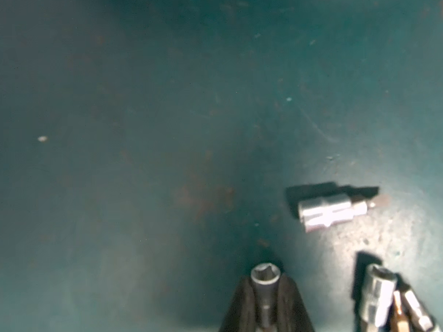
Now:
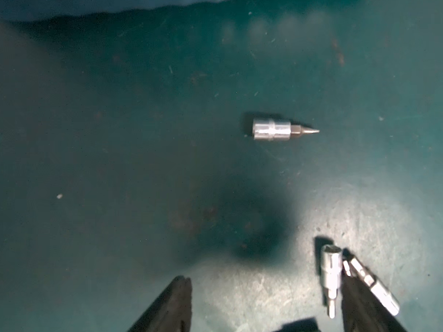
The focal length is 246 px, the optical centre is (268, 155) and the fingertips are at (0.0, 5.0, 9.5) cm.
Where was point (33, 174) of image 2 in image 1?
[12, 106]
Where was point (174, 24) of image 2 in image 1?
out of view
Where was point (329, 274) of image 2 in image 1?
[372, 304]
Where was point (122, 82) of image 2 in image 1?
out of view
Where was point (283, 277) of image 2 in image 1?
[309, 293]
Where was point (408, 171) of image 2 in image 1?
out of view
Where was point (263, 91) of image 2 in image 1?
[322, 40]
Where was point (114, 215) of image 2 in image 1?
[106, 175]
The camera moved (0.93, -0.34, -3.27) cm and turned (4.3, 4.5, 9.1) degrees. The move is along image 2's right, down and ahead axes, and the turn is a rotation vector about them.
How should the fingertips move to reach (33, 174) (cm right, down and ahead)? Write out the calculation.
Match in image 1: (12, 106)
Lens distortion: small
Without the rotation = (12, 106) rotated by (-4.3, -4.5, -9.1) degrees = (-34, 167)
Parallax in x = -34 − 33 = -67 px
Pixels from centre = -34 − 268 = -302 px
Depth = (focal length × move right − pixels from centre × move ahead) / parallax = (246 × 0.93 − (-302) × (-3.27)) / (-67) = (228.78 − 987.54) / (-67) = -758.76 / (-67) = 11.3 cm
Right of the camera = (x − centre x) × depth / focal length = (33 − 268) × 11.3 / 246 = -10.8 cm
Down from the camera = (y − centre y) × depth / focal length = (174 − 155) × 11.3 / 246 = 0.9 cm
From the fingertips = (right, down, depth) − fingertips = (-10.8, 0.9, 11.3) − (0.0, 5.0, 9.5) = (-10.8, -4.1, 1.8) cm
Would closing now pinch that exact spot? no
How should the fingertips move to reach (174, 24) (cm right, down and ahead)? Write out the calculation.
Match in image 1: out of view, so can't triangulate
Depth by eye ≈ 11.8 cm
Right of the camera ≈ -4.5 cm
Down from the camera ≈ -5.9 cm
From the fingertips = (right, down, depth) − fingertips = (-4.5, -5.9, 11.8) − (0.0, 5.0, 9.5) = (-4.5, -10.9, 2.3) cm
Would closing now pinch that exact spot? no
